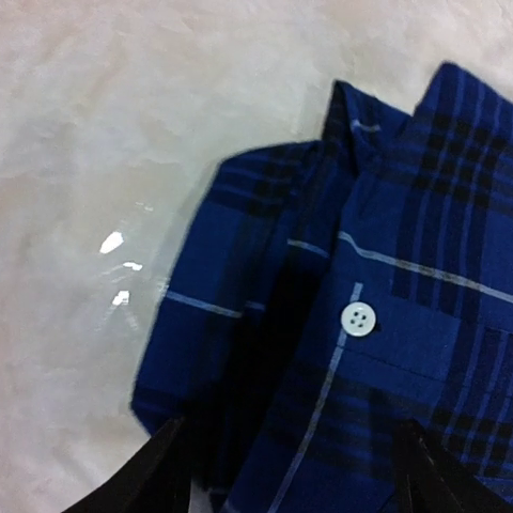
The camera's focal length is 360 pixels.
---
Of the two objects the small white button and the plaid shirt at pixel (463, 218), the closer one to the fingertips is the small white button.
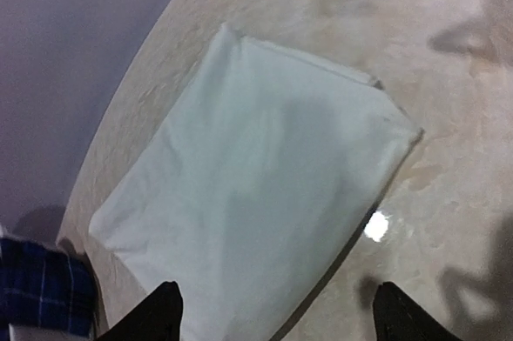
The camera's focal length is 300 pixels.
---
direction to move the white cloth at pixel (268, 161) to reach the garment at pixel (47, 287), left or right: left
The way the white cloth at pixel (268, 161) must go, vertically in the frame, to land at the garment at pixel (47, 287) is down.
